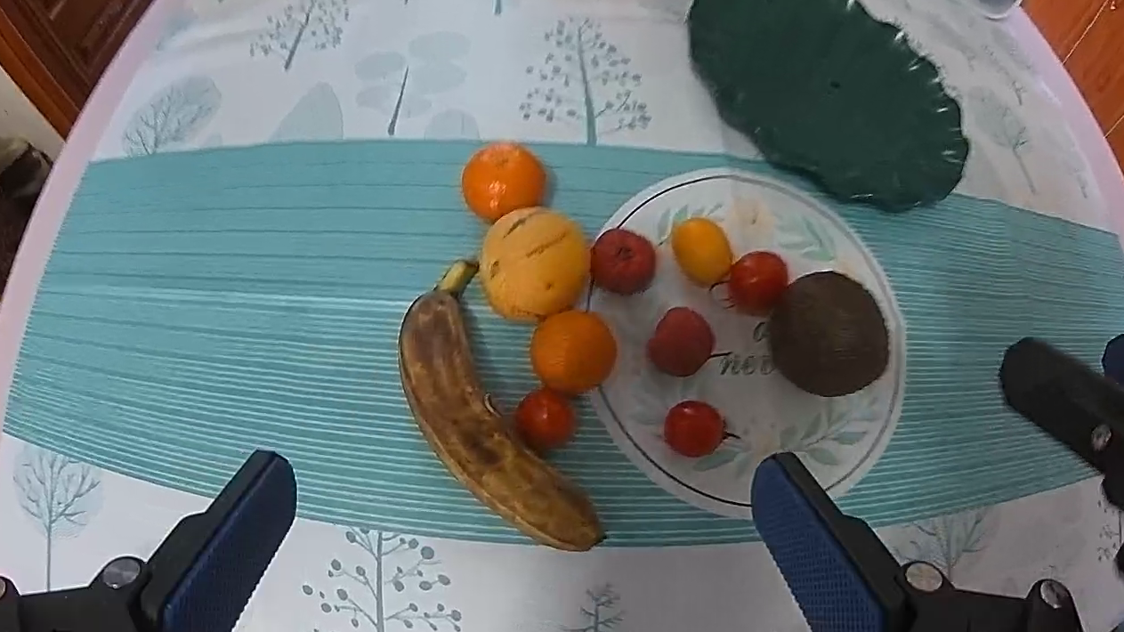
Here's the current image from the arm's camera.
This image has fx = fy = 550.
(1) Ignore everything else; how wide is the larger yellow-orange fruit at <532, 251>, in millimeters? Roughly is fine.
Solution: 49
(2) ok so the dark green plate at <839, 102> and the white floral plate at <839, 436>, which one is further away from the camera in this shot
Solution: dark green plate
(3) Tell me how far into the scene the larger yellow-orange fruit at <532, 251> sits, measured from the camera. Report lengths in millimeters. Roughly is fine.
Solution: 239
